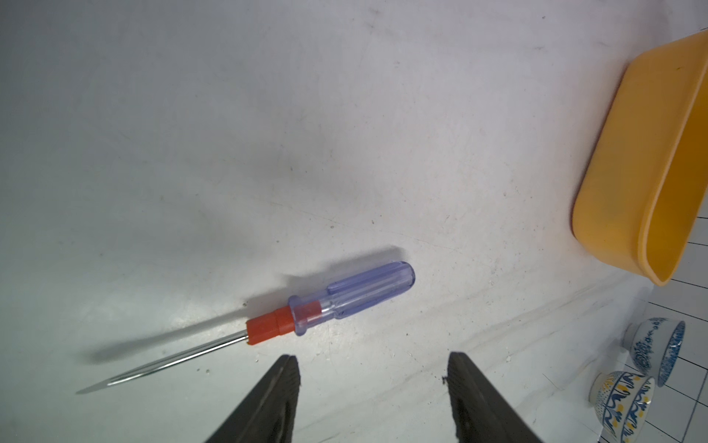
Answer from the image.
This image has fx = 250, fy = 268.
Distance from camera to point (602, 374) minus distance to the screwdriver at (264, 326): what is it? Approximately 32.6 cm.
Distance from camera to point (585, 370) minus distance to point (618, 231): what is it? Approximately 17.2 cm.
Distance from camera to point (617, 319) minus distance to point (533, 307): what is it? Approximately 16.2 cm.
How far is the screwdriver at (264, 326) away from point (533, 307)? Approximately 29.6 cm.
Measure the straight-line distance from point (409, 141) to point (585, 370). Approximately 50.7 cm.
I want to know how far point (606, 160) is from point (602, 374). Approximately 41.6 cm.
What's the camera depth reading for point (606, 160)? Approximately 26.4 cm.
